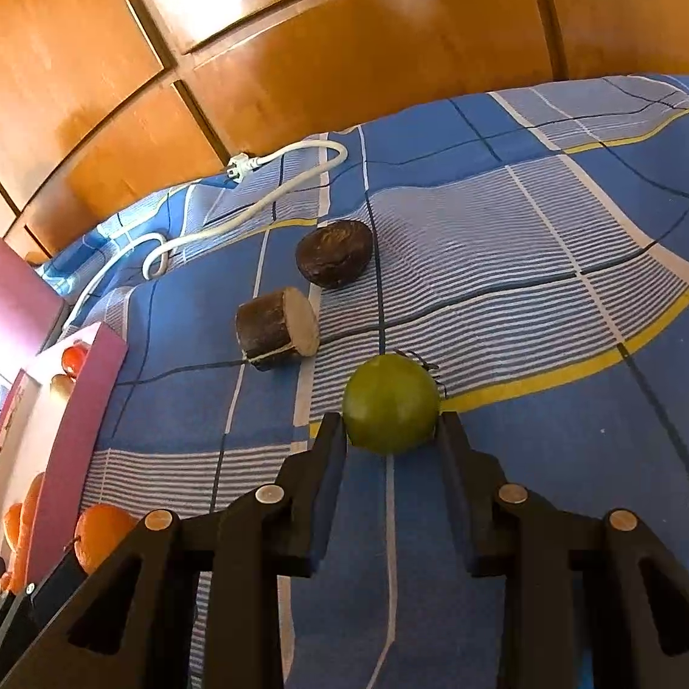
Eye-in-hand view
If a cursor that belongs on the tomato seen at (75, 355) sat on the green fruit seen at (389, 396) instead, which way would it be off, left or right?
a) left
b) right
b
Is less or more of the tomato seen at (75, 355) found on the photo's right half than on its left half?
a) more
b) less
b
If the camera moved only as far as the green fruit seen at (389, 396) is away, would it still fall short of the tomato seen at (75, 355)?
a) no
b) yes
b
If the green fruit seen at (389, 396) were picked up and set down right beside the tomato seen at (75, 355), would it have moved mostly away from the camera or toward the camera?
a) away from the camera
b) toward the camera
a
